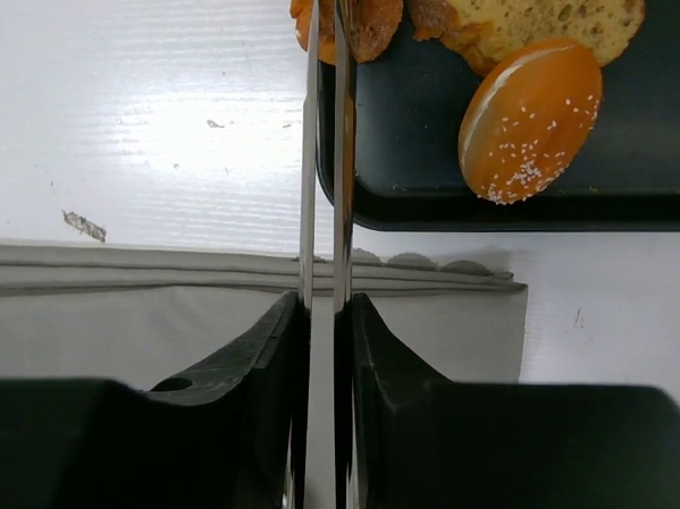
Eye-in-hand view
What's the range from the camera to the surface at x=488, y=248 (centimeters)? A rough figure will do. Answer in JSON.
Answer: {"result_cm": 27}
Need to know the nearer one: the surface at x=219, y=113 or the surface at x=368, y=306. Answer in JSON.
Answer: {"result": "surface at x=368, y=306"}
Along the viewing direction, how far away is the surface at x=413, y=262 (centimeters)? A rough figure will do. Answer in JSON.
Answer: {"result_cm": 27}
